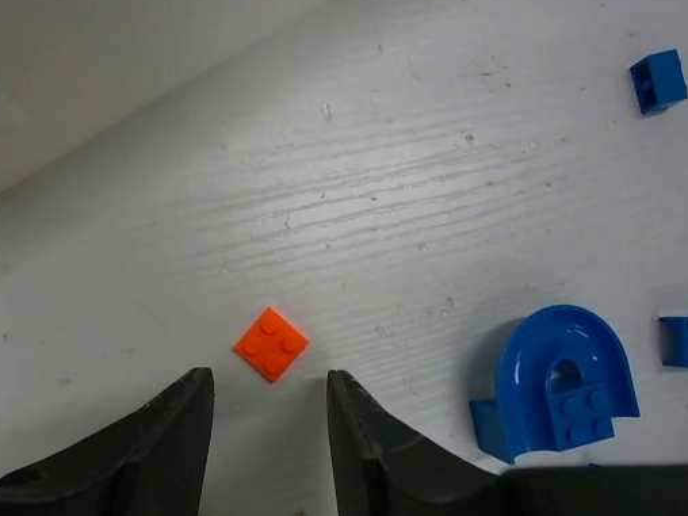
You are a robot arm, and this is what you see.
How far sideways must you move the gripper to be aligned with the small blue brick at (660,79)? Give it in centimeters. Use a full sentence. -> The side-to-side move that centers the gripper on the small blue brick at (660,79) is 11.8cm right.
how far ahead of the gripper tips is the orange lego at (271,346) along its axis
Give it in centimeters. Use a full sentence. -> The along-axis distance from the fingertips to the orange lego at (271,346) works out to 1.1cm.
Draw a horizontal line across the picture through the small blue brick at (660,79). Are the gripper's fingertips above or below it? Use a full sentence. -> The gripper's fingertips appear below the small blue brick at (660,79) in the picture.
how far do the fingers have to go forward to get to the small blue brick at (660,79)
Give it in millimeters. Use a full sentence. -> The remaining forward travel before the fingers are even with the small blue brick at (660,79) is 78mm.
